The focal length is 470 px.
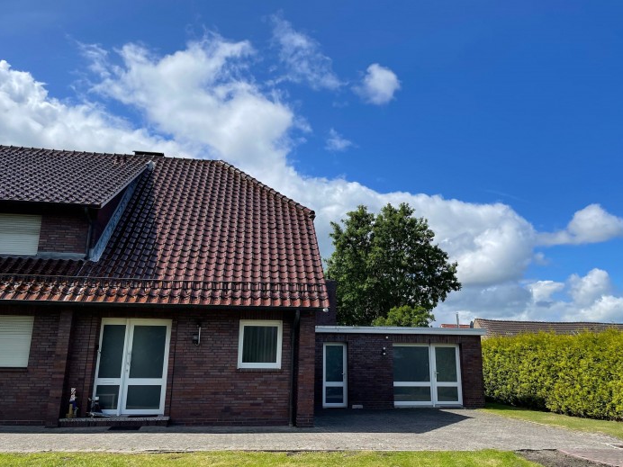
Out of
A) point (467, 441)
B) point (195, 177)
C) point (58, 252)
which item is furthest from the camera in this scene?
point (195, 177)

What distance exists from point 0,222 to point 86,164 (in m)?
3.60

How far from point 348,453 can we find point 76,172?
35.2ft

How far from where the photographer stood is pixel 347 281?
3789cm

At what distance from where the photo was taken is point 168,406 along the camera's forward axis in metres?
9.92

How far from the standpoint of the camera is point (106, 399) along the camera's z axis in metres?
10.1

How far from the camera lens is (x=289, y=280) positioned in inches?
429

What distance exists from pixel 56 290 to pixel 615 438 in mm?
11883

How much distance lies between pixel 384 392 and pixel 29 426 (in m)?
10.6

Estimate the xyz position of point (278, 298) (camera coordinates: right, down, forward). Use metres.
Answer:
(-0.71, 1.41, 10.19)

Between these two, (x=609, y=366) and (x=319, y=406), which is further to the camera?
(x=319, y=406)

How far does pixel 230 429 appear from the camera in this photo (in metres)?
9.43

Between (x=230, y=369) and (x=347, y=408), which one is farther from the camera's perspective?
(x=347, y=408)

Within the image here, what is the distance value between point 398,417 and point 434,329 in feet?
14.3

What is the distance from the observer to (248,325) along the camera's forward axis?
10.5 metres

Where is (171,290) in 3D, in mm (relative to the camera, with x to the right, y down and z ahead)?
(-3003, 1220, 10089)

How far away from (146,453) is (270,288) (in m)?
4.24

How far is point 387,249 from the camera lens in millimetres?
37548

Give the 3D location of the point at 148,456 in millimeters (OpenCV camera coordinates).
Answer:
(-2431, 3327, 7003)

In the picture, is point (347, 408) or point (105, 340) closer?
point (105, 340)

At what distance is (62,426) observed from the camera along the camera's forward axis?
939 cm

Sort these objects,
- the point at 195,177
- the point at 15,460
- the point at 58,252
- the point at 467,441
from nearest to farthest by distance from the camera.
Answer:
the point at 15,460 → the point at 467,441 → the point at 58,252 → the point at 195,177

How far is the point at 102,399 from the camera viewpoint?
1009 cm
